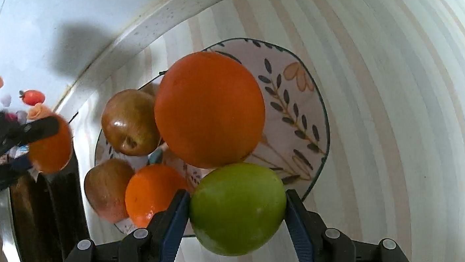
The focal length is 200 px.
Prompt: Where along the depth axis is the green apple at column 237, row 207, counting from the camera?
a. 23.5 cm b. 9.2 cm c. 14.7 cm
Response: b

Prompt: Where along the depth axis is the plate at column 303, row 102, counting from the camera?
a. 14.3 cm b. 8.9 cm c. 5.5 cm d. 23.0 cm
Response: a

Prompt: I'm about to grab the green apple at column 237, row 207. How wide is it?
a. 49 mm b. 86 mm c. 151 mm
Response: a

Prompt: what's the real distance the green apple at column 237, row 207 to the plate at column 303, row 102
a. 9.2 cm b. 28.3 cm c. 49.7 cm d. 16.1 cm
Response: a

